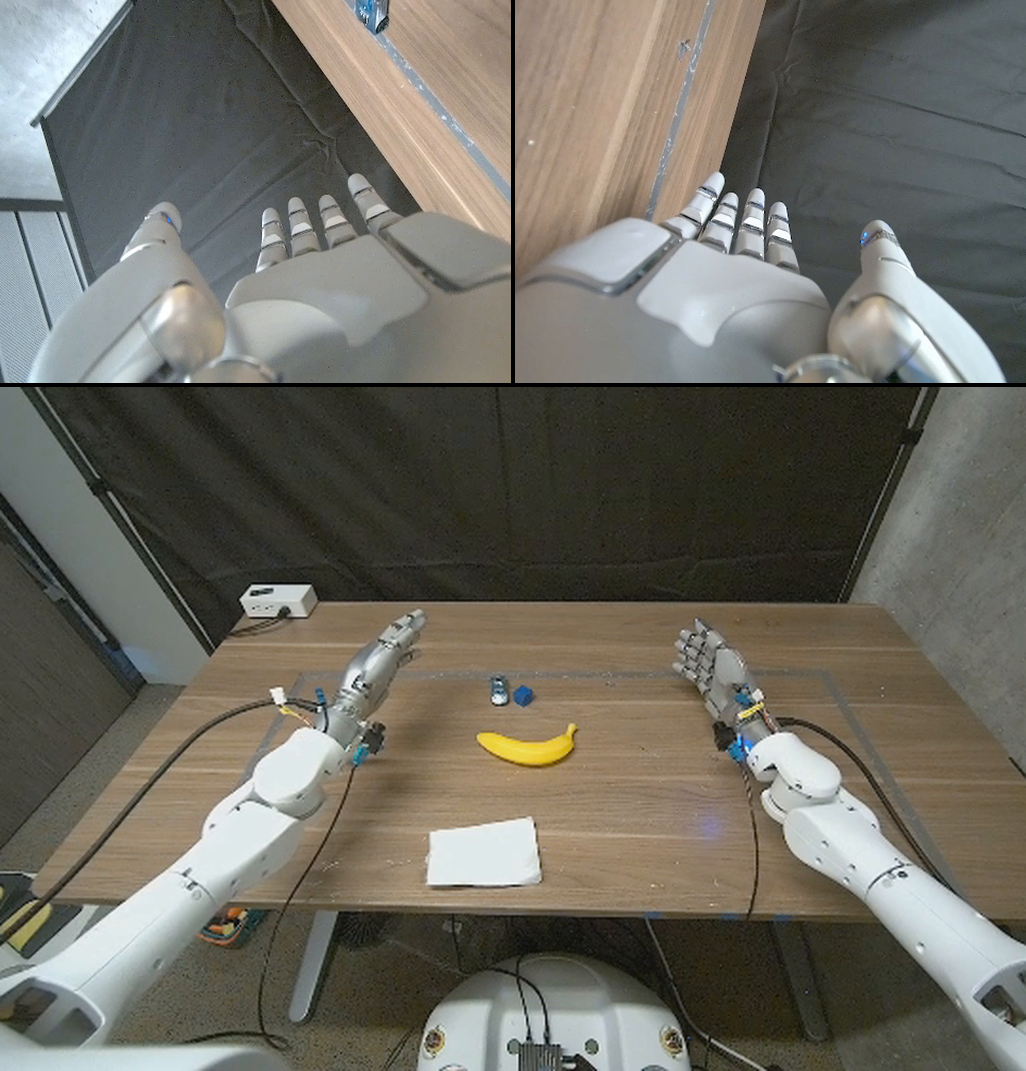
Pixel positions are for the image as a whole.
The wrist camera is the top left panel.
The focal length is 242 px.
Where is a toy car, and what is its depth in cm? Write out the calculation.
Location: (374, 10)
Edge pixels: (356, 12), (388, 12)
Apparent span = 388 - 356 = 32 px
True span ≈ 3.0 cm
Depth = focal length × true span / apparent span = 242 × 3.0 / 32 = 22.7 cm
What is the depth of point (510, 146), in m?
0.193
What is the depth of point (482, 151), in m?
0.225
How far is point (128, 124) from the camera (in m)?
0.745
